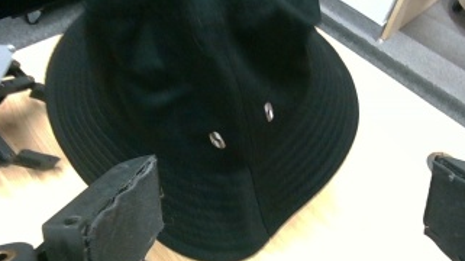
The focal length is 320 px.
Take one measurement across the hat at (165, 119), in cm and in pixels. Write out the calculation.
Physical size ≈ 24.4 cm
Edges: (49, 119), (357, 119)
Apparent size = 357 − 49 = 308 px
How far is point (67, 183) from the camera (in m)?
0.364
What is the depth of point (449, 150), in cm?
44.0
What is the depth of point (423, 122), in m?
0.465
